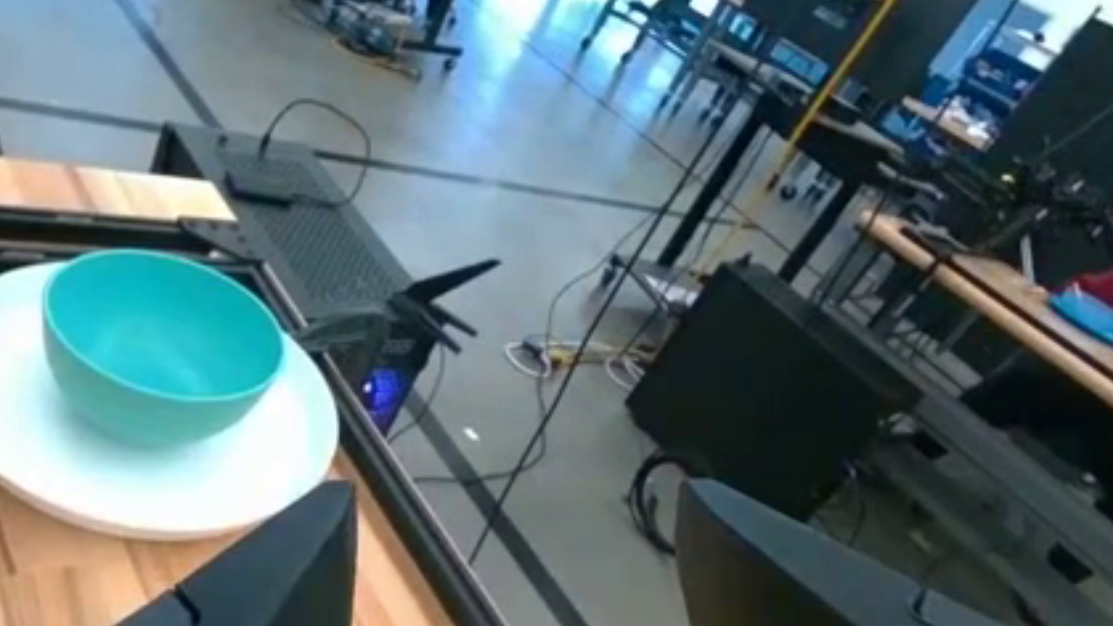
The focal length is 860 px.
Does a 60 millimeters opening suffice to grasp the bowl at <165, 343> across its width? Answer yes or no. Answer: no
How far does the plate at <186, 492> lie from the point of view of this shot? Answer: 52.3 centimeters
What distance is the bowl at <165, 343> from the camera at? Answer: 60.1 centimeters
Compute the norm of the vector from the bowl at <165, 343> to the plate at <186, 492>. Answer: 12.7 centimeters
